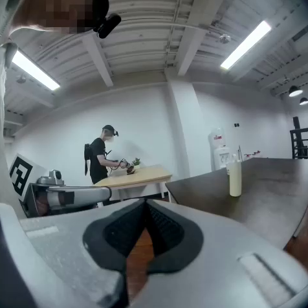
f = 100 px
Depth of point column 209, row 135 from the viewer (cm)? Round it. Maybe 213 centimeters.
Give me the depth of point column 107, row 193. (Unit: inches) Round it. Roughly 6 inches.
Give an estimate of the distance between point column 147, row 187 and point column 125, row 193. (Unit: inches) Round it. I get 20 inches.
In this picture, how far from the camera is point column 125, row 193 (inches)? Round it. Approximately 78 inches.
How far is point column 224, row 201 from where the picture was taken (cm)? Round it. Point column 224, row 201 sits about 41 centimeters away.
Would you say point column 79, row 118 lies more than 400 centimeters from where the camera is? no
